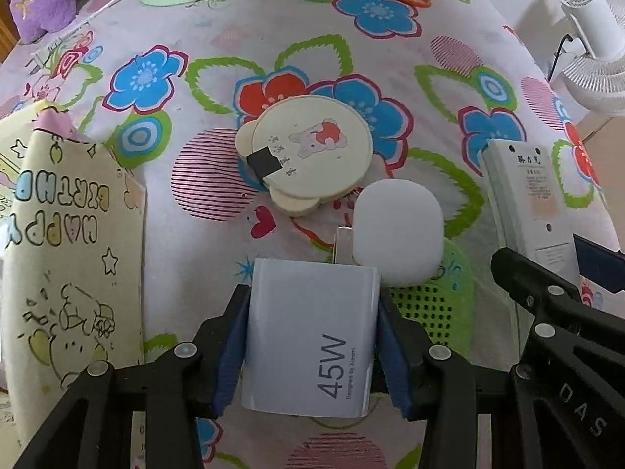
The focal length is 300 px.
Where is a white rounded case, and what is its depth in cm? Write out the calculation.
Location: (398, 234)
Edge pixels: (397, 287), (400, 179)
Apparent size = √((400 - 397)² + (287 - 179)²) = 108 px
Real size ≈ 5.3 cm
Depth = focal length · real size / apparent size = 300 · 5.3 / 108 = 14.7 cm
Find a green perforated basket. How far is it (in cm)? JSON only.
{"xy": [434, 299], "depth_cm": 14.7}
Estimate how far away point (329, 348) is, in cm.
9.5
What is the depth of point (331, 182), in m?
0.167
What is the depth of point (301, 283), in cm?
10.3
